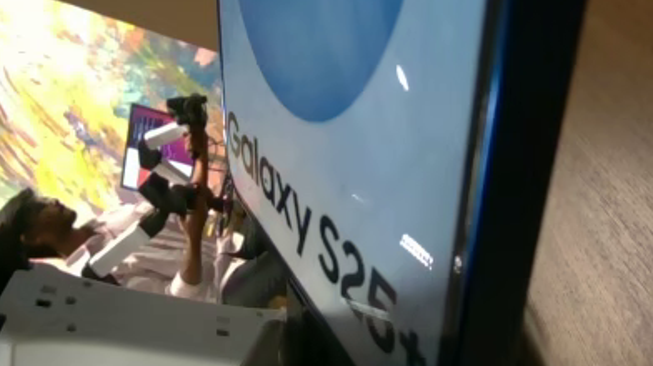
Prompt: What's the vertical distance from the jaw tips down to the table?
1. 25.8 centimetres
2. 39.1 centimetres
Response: 1.

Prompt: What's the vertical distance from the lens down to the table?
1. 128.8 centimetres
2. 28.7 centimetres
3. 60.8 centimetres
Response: 2.

